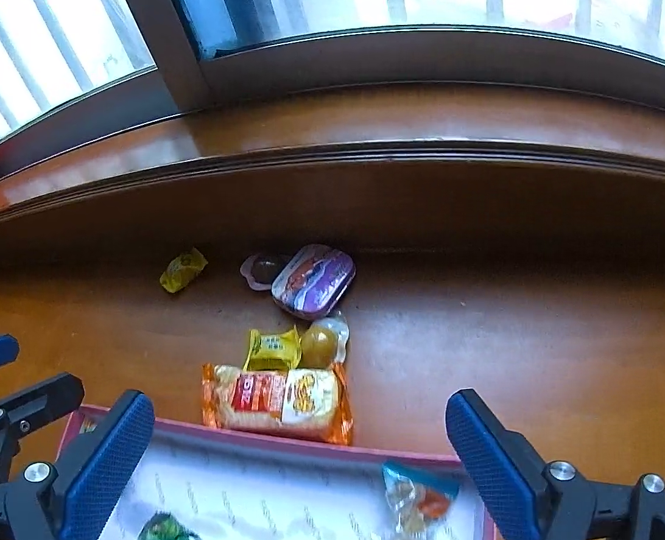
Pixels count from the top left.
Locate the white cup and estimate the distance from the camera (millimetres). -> I don't see the white cup anywhere in the frame.
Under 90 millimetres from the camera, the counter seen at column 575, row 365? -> no
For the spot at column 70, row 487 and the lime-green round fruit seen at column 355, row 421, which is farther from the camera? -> The camera can't see the lime-green round fruit from here.
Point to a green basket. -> I can't tell, because I don't see any green basket.
